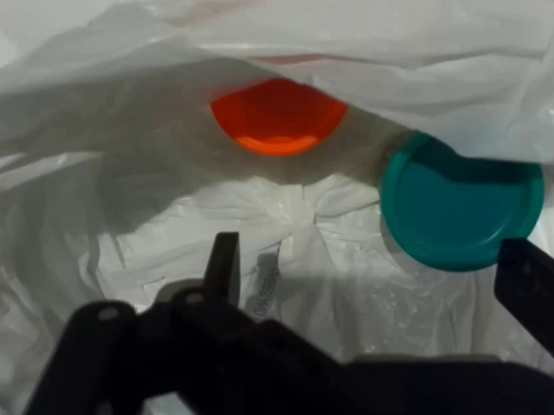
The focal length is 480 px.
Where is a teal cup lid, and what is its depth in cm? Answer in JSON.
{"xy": [460, 204], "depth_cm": 16.3}
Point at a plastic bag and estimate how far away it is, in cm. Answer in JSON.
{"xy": [2, 175], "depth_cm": 14.6}
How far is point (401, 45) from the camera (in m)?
0.123
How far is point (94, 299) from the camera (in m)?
0.223
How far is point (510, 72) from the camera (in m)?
0.128
